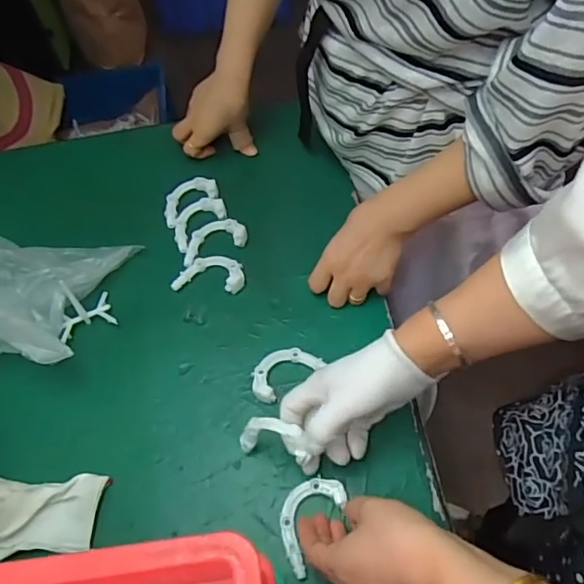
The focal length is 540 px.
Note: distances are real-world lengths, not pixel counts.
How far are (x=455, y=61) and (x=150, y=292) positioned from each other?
1.317ft

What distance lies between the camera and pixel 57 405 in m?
0.558

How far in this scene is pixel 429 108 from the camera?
498 millimetres

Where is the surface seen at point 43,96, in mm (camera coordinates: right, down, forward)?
(-756, -595, 1634)

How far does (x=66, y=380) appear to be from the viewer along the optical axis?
572mm

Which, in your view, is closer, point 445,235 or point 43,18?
point 445,235

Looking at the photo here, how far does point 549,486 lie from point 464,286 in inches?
7.82

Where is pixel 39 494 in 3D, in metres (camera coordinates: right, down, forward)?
(-0.236, 0.190, 0.504)

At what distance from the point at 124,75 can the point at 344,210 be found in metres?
1.378

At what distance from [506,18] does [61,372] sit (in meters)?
0.527

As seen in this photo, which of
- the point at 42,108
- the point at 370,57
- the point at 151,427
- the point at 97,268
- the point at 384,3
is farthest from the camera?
the point at 42,108

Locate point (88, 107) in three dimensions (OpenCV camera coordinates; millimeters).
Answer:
(-695, -632, 1839)

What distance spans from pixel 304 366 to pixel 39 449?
0.279 m

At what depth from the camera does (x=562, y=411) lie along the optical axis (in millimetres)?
452

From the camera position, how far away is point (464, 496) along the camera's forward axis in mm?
1185

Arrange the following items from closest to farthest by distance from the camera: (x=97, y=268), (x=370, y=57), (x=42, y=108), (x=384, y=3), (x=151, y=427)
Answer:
(x=384, y=3) → (x=370, y=57) → (x=151, y=427) → (x=97, y=268) → (x=42, y=108)

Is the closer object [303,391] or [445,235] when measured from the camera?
[303,391]

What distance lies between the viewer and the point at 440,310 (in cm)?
42.4

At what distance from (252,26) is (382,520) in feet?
1.783

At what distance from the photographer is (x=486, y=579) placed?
1.074ft

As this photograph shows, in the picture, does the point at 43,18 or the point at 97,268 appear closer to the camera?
the point at 97,268

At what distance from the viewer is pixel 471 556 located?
35.0 cm

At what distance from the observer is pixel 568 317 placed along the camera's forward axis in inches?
14.47
